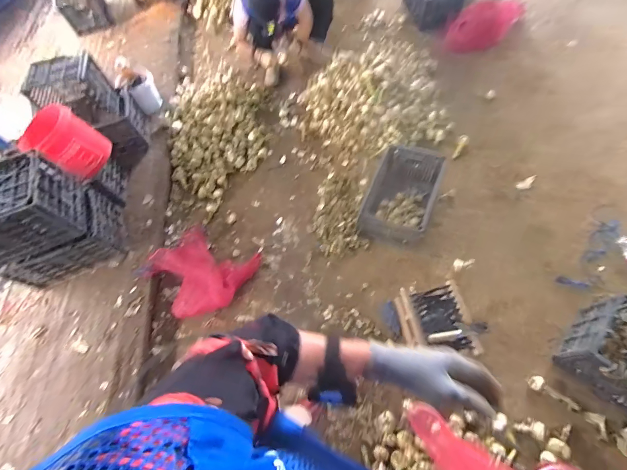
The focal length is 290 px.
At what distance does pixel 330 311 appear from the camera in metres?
1.355

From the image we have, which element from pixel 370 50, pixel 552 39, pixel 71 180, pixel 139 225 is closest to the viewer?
pixel 71 180

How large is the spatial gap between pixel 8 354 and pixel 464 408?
184.8 centimetres

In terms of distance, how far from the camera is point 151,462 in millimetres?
164

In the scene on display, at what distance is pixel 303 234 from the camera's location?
152.0 centimetres

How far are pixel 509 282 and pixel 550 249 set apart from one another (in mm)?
253

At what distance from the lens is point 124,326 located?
1.249 m

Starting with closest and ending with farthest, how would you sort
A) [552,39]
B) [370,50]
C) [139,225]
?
1. [139,225]
2. [370,50]
3. [552,39]

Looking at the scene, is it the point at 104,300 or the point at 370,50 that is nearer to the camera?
the point at 104,300

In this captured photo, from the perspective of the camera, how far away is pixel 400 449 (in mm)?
1061

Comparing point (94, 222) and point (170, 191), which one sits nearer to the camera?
point (94, 222)

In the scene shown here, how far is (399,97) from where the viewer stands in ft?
5.515

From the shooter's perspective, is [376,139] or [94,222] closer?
[94,222]

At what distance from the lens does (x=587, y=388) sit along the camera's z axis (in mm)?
1098

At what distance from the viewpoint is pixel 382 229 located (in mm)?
1480

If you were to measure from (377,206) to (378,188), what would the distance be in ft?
0.329

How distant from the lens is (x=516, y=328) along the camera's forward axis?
128.5cm

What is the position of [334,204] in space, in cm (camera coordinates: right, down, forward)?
(11.7, -16.7, 158.9)

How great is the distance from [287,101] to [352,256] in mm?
1212

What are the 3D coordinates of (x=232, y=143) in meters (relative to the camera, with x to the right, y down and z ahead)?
(-0.491, -0.551, 1.749)

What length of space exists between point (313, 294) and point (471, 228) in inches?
36.48

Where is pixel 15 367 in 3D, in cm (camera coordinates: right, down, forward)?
(-119.3, 53.0, 116.0)

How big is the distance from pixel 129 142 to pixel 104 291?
2.708ft
